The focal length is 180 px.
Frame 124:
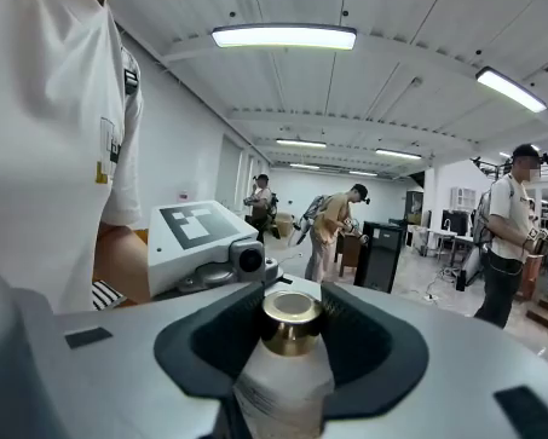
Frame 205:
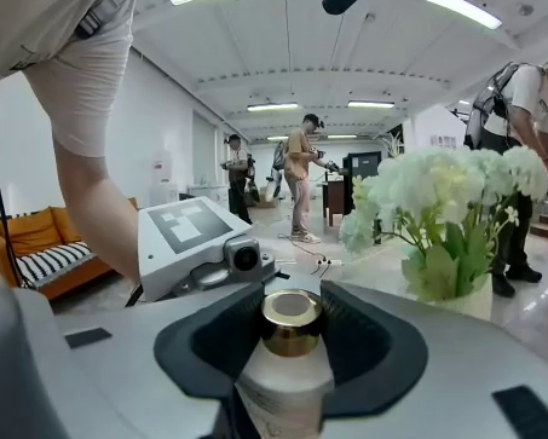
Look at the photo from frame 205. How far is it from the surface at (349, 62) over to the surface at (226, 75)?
237 cm
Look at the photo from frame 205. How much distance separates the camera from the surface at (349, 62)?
238 cm
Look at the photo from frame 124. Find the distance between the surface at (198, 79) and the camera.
227 cm
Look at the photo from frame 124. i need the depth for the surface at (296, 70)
191 cm
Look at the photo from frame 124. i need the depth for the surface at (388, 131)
289 cm
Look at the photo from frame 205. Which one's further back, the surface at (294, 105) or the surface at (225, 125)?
the surface at (225, 125)
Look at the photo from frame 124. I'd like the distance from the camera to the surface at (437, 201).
389 cm
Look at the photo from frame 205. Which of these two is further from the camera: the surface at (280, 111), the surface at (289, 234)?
the surface at (280, 111)
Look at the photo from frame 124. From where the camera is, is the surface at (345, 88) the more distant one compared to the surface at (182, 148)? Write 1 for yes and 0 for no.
0
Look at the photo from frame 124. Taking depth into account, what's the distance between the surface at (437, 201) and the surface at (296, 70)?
492 cm
